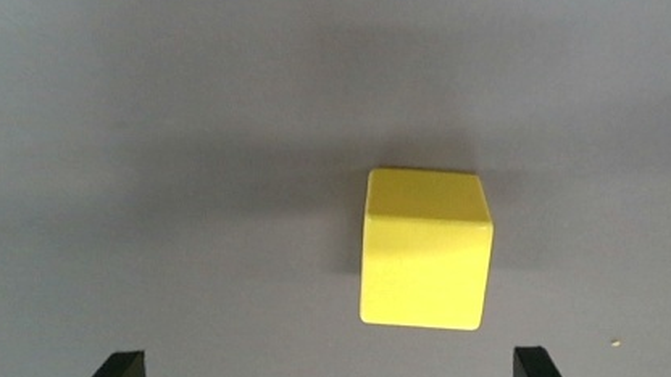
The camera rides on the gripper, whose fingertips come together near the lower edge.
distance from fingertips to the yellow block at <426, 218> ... 0.087 meters
